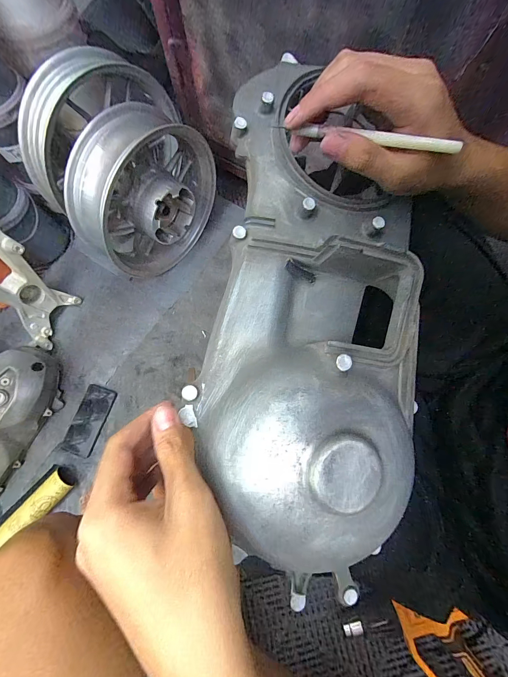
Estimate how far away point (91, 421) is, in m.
0.720
